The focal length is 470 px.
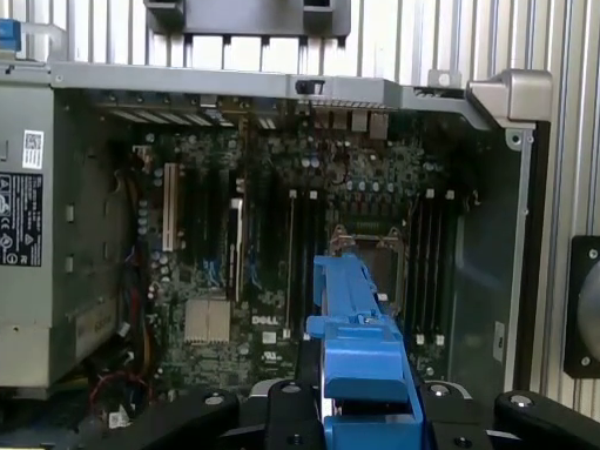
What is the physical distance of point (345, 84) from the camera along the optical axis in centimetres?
31.3

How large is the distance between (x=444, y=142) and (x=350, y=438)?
41.0cm

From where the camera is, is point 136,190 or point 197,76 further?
point 136,190

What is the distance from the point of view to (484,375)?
1.296 ft

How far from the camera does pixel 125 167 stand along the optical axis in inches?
17.29

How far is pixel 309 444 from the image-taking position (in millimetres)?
91

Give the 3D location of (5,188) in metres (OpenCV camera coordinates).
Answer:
(-0.201, -0.025, 0.320)

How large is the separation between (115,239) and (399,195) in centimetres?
27.9

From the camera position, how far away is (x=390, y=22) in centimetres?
48.0

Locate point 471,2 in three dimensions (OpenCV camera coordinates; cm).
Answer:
(18.1, -23.5, 48.0)

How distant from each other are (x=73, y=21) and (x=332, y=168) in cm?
30.1

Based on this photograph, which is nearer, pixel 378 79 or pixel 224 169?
pixel 378 79

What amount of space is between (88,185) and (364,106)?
8.94 inches

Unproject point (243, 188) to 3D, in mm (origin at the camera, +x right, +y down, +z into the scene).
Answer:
(-49, -32, 409)

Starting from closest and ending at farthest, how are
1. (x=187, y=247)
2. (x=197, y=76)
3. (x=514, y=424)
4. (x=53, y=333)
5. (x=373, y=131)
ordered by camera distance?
(x=514, y=424) < (x=197, y=76) < (x=53, y=333) < (x=373, y=131) < (x=187, y=247)

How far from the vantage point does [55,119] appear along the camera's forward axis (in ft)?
1.048

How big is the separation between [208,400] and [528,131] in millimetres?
299

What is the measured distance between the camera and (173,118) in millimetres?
412

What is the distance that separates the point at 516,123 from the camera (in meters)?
0.321

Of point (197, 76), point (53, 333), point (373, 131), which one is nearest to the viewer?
point (197, 76)

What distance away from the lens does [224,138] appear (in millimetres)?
466

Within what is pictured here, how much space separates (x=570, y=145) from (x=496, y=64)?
0.395ft

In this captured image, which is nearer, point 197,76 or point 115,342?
point 197,76
